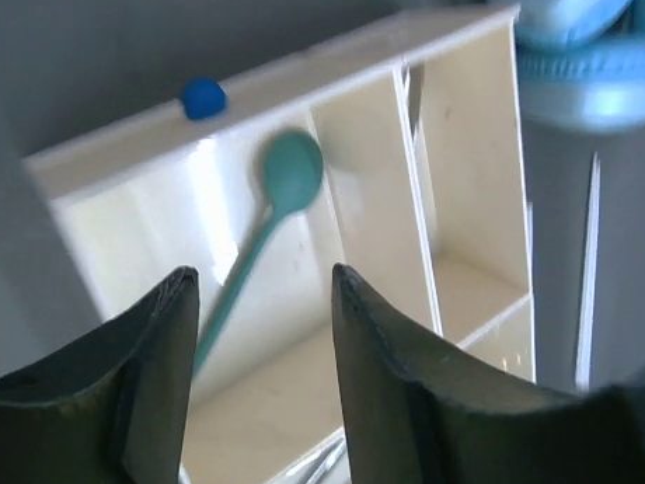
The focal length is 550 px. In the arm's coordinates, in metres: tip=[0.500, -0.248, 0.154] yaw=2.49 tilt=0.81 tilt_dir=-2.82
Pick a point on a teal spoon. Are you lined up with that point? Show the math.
Teal spoon: at (295, 162)
Where the gripper would land if lowered vertically: (126, 194)
Error right in the picture ≈ 0.087 m
Error up in the picture ≈ 0.010 m
Picture right, in the arm's axes = (cos(yaw), sin(yaw)) = (cos(2.49), sin(2.49)) = (-0.795, 0.606)
Picture up, in the arm's axes = (-sin(yaw), cos(yaw)) = (-0.606, -0.795)
Move = error right × picture right + error up × picture up = 0.087 × (-0.795, 0.606) + 0.010 × (-0.606, -0.795) = (-0.075, 0.045) m
Goal = tip + move = (0.500, -0.248) + (-0.075, 0.045) = (0.425, -0.203) m
Distance to move = √((-0.075)² + 0.045²) = 0.087 m
Lined up (within 0.02 m)? 0.087 ≥ 0.02, so no
